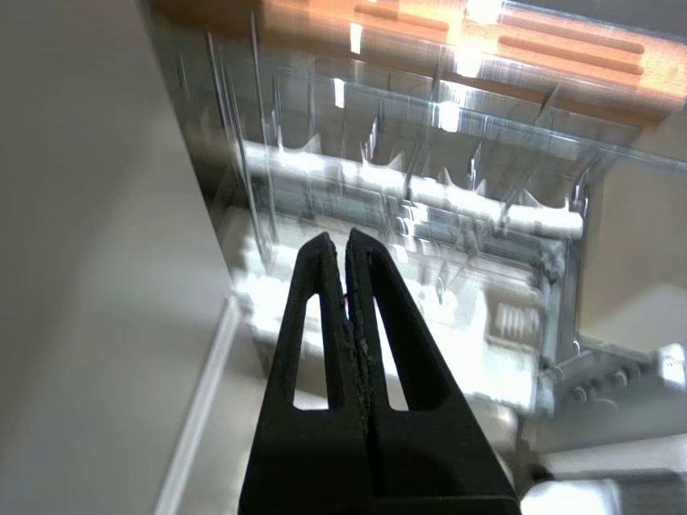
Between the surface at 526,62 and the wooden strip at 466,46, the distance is 38 mm.
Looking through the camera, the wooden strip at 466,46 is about 340 mm away.
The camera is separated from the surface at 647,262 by 396 mm.
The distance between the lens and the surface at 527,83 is 347 mm.
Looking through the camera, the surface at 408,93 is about 384 mm away.
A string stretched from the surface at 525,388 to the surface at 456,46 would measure 635 mm.
